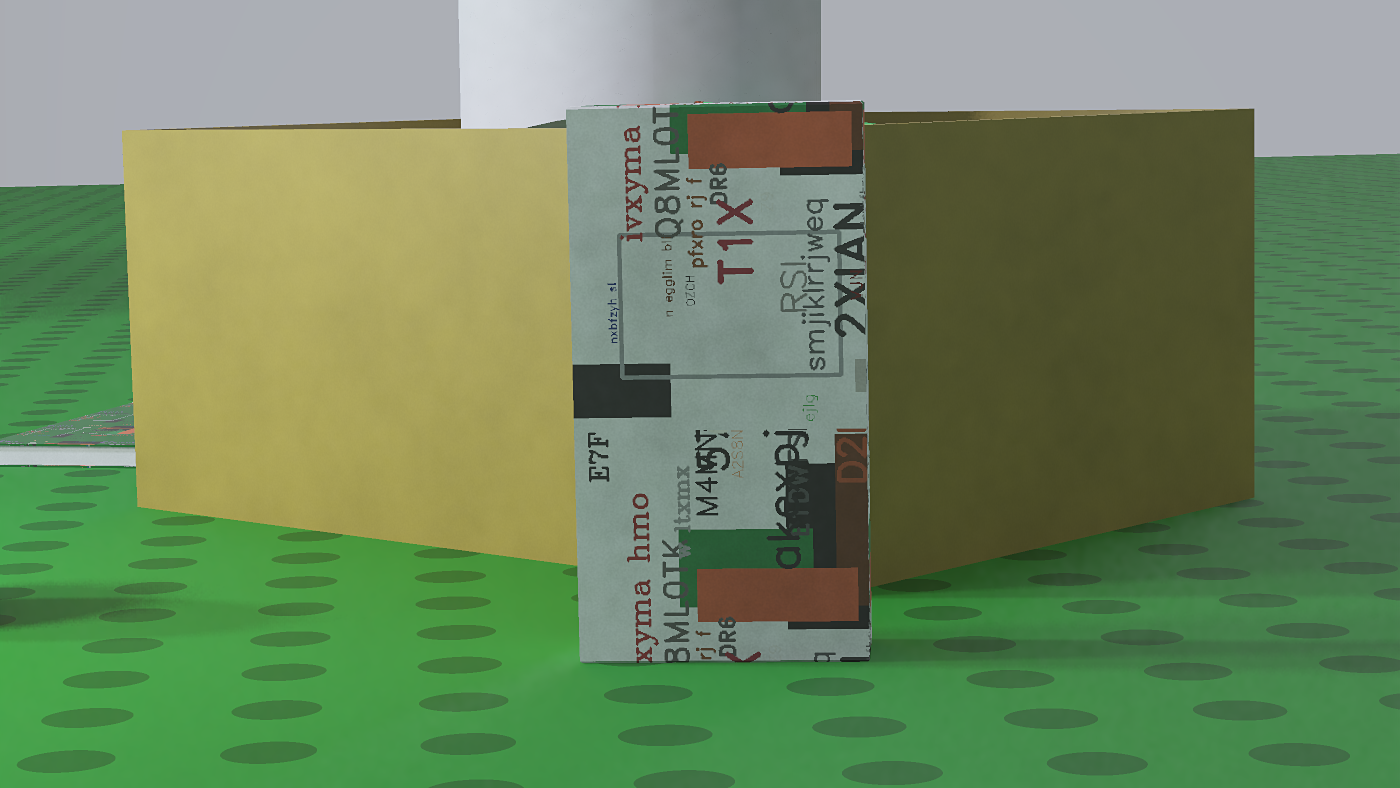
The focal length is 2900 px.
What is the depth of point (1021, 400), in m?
1.135
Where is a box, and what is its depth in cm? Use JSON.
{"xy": [720, 381], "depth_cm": 92.8}
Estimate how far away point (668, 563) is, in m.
0.935
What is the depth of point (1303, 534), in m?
1.170
